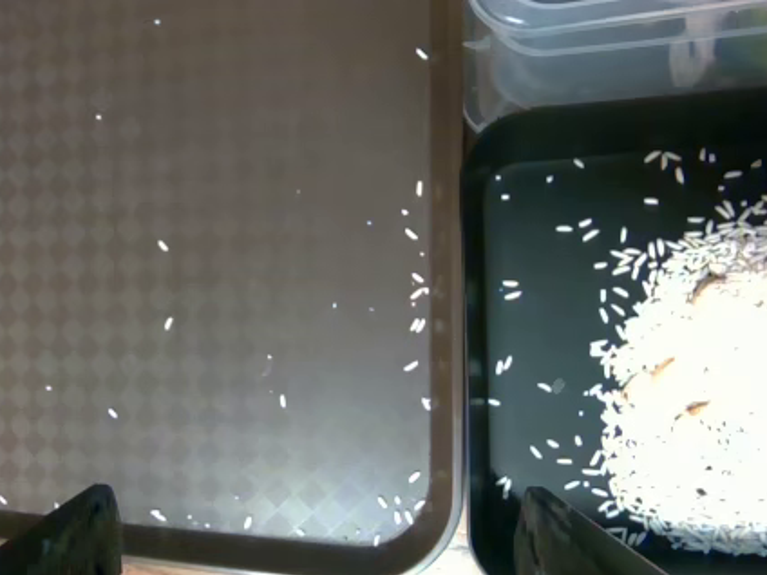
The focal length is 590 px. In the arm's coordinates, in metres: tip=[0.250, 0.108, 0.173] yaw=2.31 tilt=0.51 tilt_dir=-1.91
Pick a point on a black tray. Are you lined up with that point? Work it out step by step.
Black tray: pixel (753, 125)
Going straight down, the gripper lands at: (413, 405)
Error right in the picture ≈ 0.132 m
Error up in the picture ≈ 0.115 m
Picture right, in the arm's axes = (cos(yaw), sin(yaw)) = (cos(2.31), sin(2.31)) = (-0.674, 0.739)
Picture up, in the arm's axes = (-sin(yaw), cos(yaw)) = (-0.739, -0.674)
Move = error right · picture right + error up · picture up = 0.132 · (-0.674, 0.739) + 0.115 · (-0.739, -0.674) = (-0.174, 0.020) m
Target = tip + move = (0.250, 0.108) + (-0.174, 0.020) = (0.076, 0.128) m
Distance to move = √((-0.174)² + 0.020²) = 0.175 m
Lined up (within 0.02 m)? 0.175 ≥ 0.02, so no
